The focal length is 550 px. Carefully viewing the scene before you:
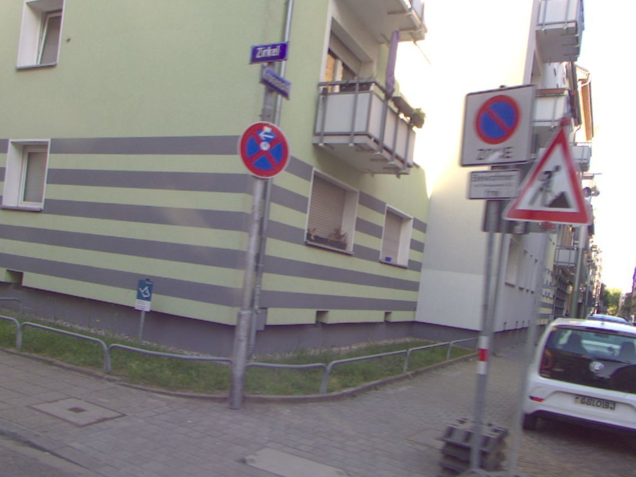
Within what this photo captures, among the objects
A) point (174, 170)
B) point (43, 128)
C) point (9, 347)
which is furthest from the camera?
point (43, 128)

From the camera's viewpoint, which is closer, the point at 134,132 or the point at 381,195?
the point at 134,132

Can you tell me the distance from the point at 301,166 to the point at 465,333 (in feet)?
28.3

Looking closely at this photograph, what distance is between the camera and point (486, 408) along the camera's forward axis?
26.7 ft

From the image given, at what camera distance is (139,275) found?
30.5 feet

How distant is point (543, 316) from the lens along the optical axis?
2810 centimetres

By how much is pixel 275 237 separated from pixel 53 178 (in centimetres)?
465

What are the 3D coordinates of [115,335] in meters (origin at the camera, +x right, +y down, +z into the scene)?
(-2.94, 1.35, 7.86)

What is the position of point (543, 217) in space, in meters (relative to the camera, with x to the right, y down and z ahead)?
(1.75, -0.15, 4.34)

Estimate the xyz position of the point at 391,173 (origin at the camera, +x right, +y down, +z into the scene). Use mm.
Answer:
(1541, -1303, 11859)

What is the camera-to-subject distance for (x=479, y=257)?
1594 cm

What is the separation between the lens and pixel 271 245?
30.0 feet

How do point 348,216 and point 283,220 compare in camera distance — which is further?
point 348,216

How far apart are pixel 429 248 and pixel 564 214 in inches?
495

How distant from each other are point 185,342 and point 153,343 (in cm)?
71

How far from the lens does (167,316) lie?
29.9 ft

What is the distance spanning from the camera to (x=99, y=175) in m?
10.00

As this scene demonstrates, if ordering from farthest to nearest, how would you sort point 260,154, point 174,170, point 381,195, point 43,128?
point 381,195
point 43,128
point 174,170
point 260,154

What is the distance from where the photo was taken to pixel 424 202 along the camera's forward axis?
16.3m

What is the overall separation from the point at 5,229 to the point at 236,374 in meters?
6.46

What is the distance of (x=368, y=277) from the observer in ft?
42.7

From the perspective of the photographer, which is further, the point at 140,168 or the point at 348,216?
the point at 348,216

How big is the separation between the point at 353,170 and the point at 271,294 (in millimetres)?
3743
